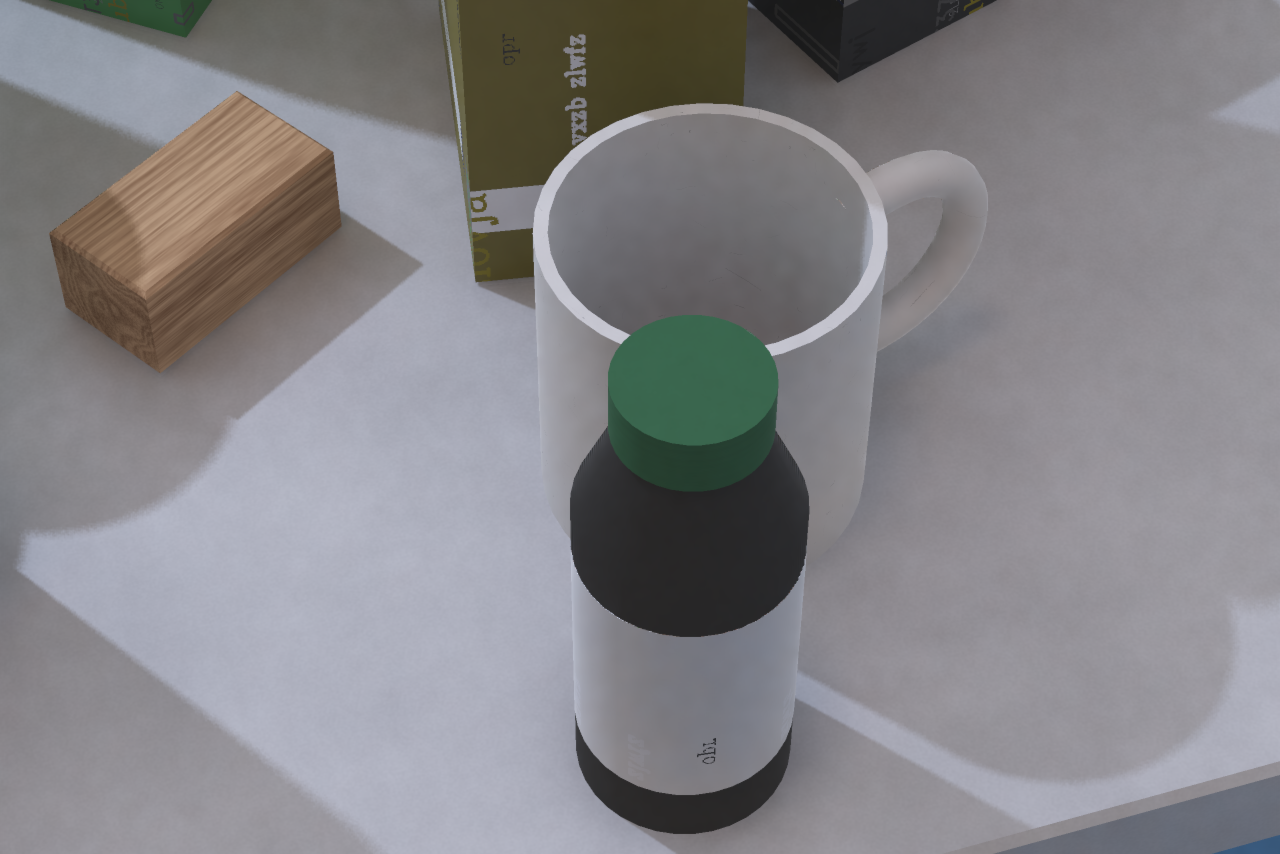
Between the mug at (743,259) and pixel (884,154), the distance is 0.08 meters.
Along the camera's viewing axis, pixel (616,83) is 0.63 meters out.
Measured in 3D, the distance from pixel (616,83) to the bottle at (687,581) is 0.15 meters.
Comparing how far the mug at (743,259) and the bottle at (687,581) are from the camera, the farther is the mug.
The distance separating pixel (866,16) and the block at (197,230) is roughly 0.17 meters.
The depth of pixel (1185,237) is 0.69 meters.
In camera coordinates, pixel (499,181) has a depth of 0.65 meters.
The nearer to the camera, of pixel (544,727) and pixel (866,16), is pixel (544,727).
